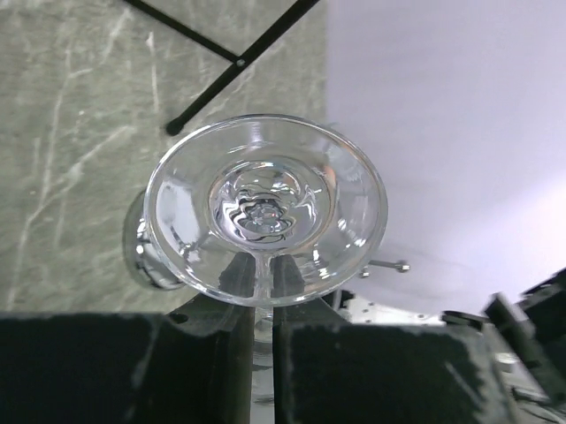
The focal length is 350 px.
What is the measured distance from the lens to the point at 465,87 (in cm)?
82.8

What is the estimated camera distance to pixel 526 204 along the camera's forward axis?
0.813m

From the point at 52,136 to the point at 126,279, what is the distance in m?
0.182

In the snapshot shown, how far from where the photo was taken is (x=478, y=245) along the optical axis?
875 mm

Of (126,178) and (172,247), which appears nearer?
(172,247)

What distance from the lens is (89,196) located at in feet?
1.216

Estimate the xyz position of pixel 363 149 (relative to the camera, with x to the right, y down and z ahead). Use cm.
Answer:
(22.5, -17.9, 96.0)

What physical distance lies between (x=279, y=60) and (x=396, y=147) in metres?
0.397

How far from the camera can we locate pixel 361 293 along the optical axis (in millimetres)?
1039

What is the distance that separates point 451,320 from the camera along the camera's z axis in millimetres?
668

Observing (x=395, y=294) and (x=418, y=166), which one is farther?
(x=395, y=294)

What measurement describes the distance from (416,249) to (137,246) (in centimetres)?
76.0

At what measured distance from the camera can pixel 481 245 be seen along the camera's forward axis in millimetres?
872

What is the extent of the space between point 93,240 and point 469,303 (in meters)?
0.908

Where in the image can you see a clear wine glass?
(265, 212)

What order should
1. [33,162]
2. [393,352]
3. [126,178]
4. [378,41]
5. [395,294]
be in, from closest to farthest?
[393,352], [33,162], [126,178], [378,41], [395,294]

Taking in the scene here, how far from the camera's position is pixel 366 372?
0.031m

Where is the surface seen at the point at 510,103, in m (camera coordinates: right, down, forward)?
(0.531, -0.256, 0.794)
